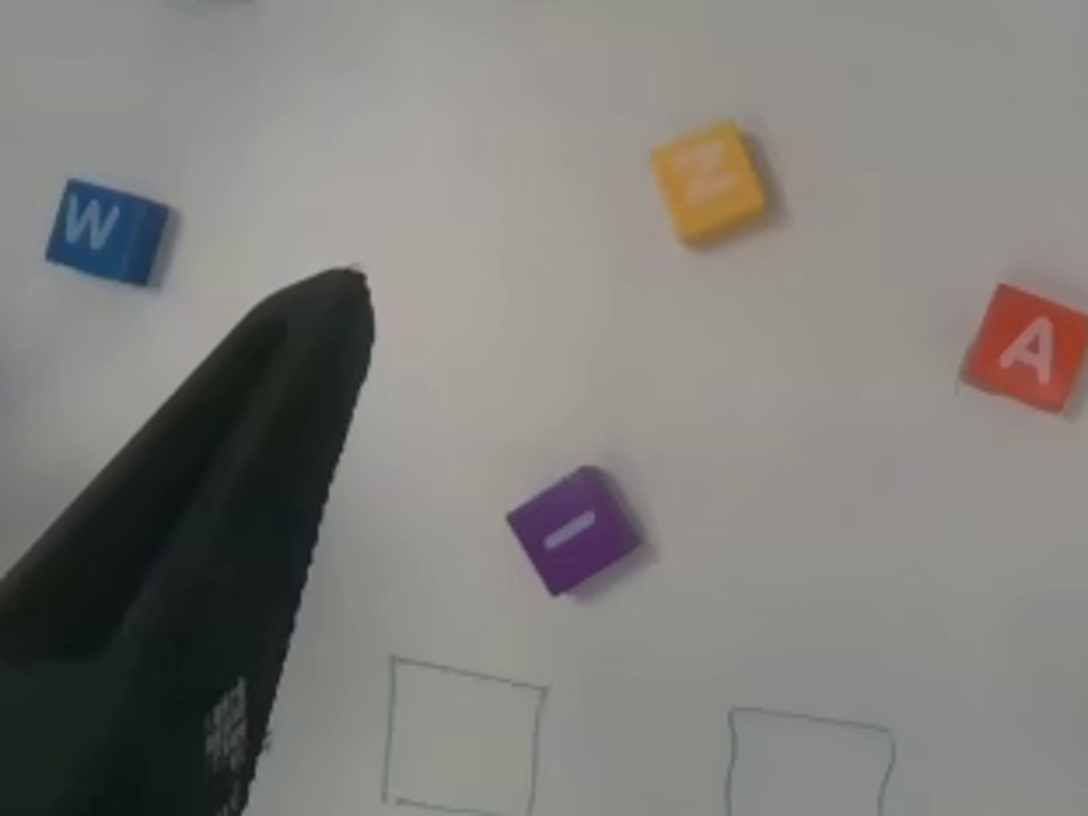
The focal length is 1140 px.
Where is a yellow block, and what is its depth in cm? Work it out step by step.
Pixel: (701, 166)
Edges: (689, 135), (728, 228)
Size in pixels = √((728 − 689)² + (228 − 135)²) = 101 px
Actual size ≈ 3.2 cm
Distance = focal length × actual size ÷ size in pixels = 1140 × 3.2 ÷ 101 = 36.1 cm
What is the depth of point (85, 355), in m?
0.391
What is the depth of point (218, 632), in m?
0.089
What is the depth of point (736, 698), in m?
0.351
